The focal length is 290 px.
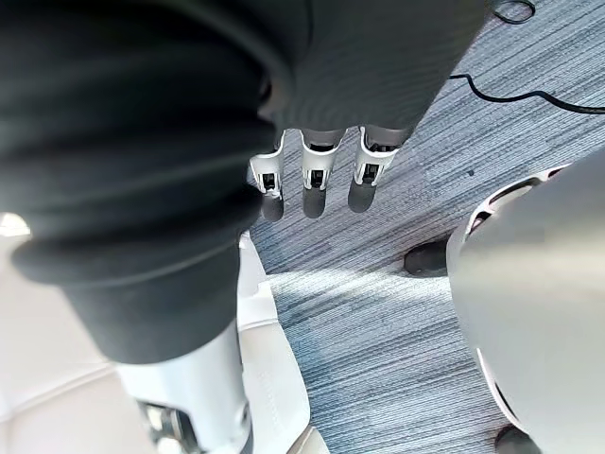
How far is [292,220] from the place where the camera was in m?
0.66

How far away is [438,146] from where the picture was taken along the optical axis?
0.54 m

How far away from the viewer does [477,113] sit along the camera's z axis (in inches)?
20.31

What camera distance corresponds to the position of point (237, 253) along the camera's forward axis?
7.1 cm

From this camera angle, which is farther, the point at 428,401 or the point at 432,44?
the point at 428,401

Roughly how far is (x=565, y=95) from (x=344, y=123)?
2.039 feet

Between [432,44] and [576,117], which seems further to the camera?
[576,117]

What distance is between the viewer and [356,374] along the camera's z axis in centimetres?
59.8

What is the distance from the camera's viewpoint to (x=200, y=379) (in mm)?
75

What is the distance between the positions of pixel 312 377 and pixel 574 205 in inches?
23.33

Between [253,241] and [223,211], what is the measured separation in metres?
0.65

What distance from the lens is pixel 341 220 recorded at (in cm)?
61.2

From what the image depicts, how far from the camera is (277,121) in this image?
0.244ft

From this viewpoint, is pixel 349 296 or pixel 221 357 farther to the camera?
pixel 349 296

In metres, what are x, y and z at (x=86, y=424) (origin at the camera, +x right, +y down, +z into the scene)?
(-0.236, 0.210, 0.317)

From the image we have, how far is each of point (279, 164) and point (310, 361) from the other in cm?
58.5

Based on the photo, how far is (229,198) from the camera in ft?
0.20

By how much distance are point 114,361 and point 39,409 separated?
42.5cm

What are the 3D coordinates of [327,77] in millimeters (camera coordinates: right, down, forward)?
(7, -37, 65)

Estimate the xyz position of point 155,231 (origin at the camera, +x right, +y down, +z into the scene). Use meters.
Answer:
(-0.027, -0.001, 0.054)
